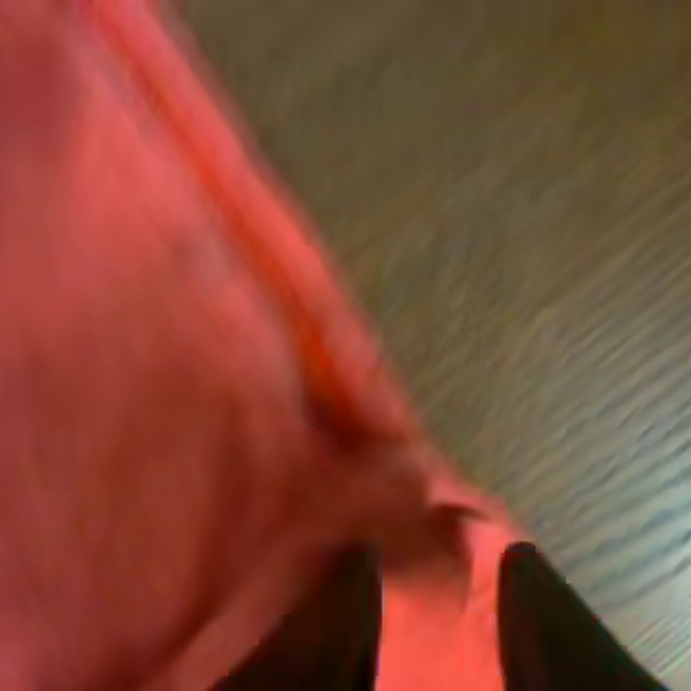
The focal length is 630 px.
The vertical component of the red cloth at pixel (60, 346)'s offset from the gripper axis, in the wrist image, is 0.015 m up.
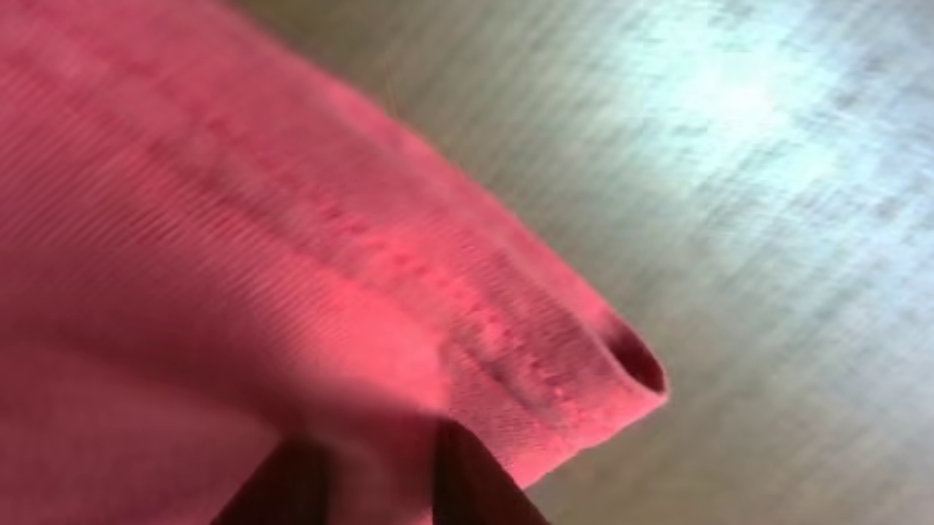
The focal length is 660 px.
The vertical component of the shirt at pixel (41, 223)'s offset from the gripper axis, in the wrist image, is 0.039 m up.
